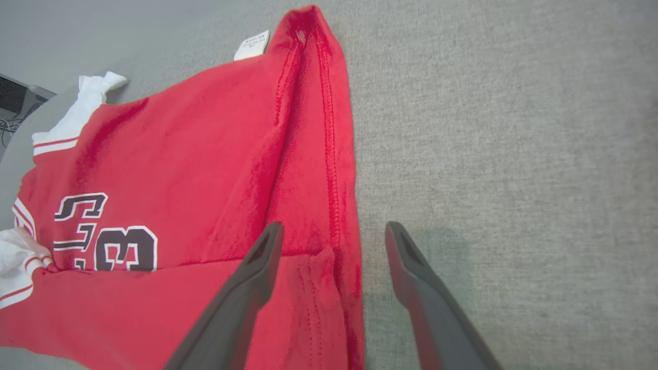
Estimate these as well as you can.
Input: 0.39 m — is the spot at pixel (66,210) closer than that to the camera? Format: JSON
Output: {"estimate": true}
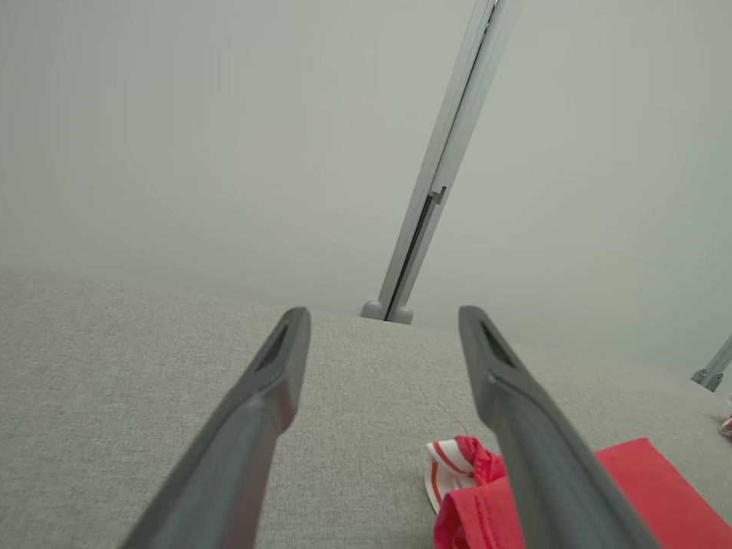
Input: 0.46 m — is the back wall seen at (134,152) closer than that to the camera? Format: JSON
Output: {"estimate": false}
